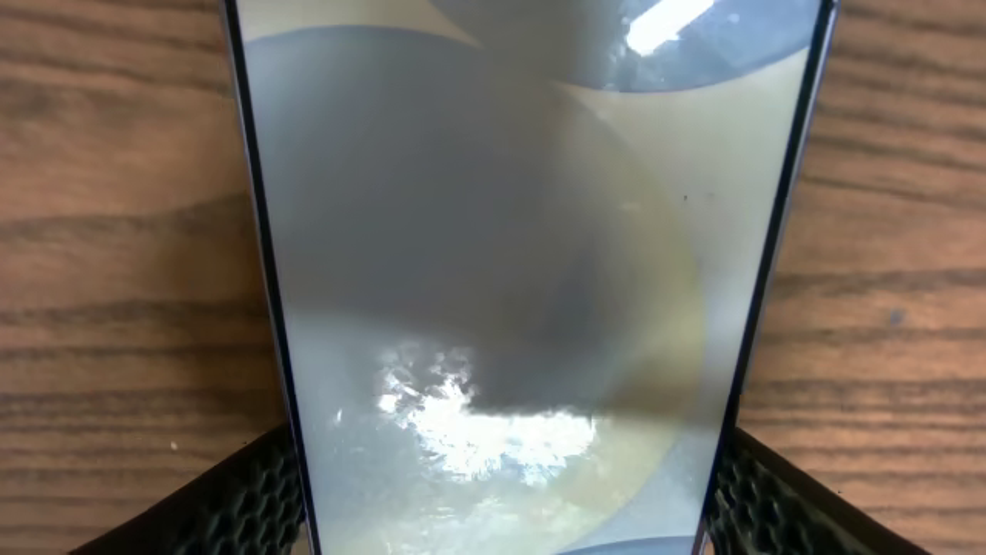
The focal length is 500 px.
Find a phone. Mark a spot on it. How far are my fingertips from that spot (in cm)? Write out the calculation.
Where the fingertips would meet: at (489, 455), depth ≈ 9.5 cm
Phone: at (526, 154), depth ≈ 6.8 cm
Forward = object depth − fingertip depth = 6.8 − 9.5 = -2.7 cm
Right of the fingertips ≈ 0.5 cm
Down from the fingertips ≈ -5.0 cm
Distance = √(forward² + right² + down²) = √((-2.7)² + 0.5² + (-5.0)²) = 5.7 cm
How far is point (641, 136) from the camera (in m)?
0.067
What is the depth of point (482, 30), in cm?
6.3
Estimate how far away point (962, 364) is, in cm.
8.9
